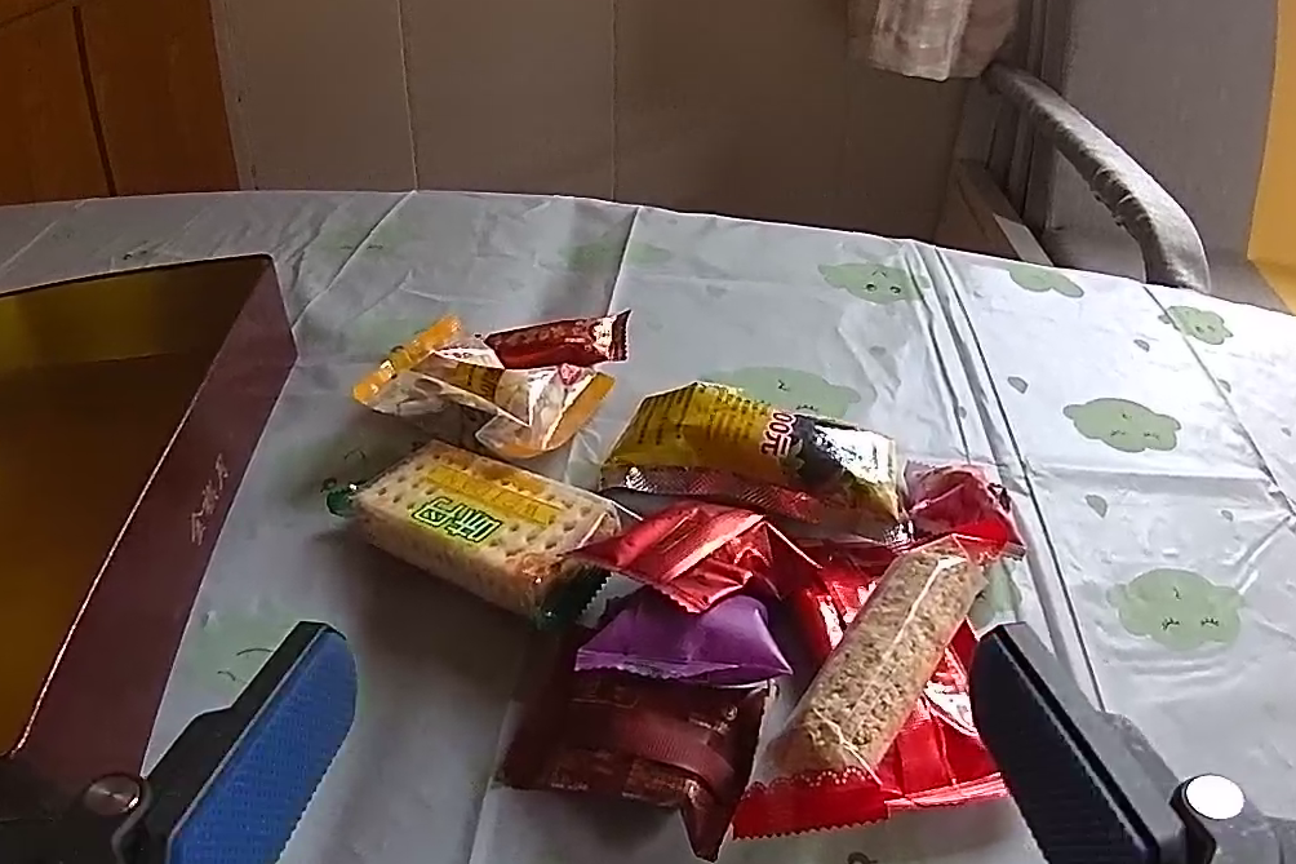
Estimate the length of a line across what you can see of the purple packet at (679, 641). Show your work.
Actual size ≈ 5.2 cm
Endpoints: (585, 641), (776, 643)
Apparent size = sqrt((776 - 585)^2 + (643 - 641)^2) = 191 px
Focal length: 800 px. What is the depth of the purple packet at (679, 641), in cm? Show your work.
Depth = focal length * actual size / apparent size = 800 * 5.2 / 191 = 21.8 cm
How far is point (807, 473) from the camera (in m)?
0.28
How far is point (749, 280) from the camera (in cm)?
44.1
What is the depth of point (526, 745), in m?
0.21
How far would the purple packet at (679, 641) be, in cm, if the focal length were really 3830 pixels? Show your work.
Depth = focal length * actual size / apparent size = 3830 * 5.2 / 191 = 104.3 cm
